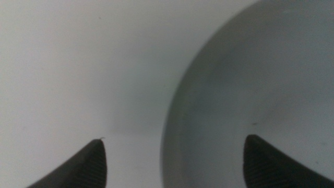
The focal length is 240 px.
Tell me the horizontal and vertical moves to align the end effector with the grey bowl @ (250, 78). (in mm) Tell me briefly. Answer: The offset is 46 mm to the right and 27 mm up.
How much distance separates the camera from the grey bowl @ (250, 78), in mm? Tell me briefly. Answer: Roughly 143 mm from the viewpoint.
